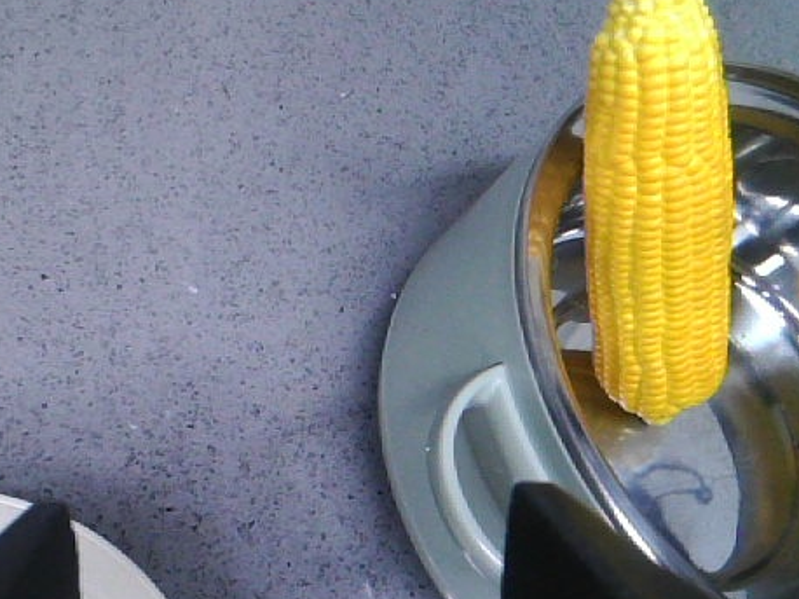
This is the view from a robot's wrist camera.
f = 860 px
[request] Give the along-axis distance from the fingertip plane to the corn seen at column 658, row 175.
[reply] Depth-wise, along the approach, the corn seen at column 658, row 175 lies in front of the fingers by 17.4 centimeters.
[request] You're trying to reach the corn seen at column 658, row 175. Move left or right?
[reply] In this image, the corn seen at column 658, row 175 sits on the gripper's right.
